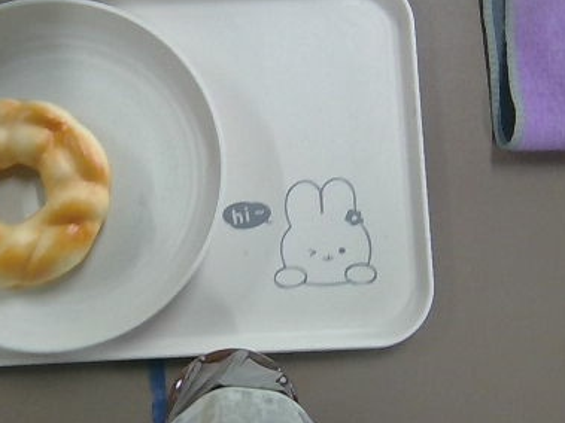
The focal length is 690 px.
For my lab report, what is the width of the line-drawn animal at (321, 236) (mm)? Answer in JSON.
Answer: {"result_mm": 50}
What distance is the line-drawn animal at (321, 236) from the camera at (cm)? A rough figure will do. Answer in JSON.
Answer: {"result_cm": 41}
